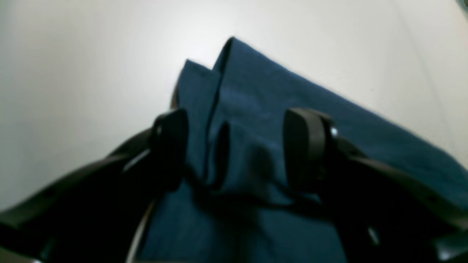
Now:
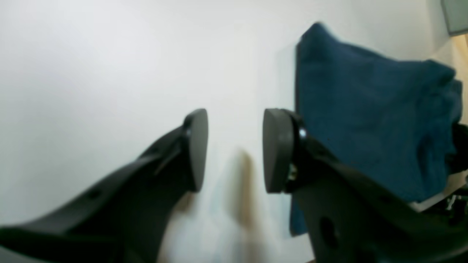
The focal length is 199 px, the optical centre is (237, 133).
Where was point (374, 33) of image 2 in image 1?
[452, 132]
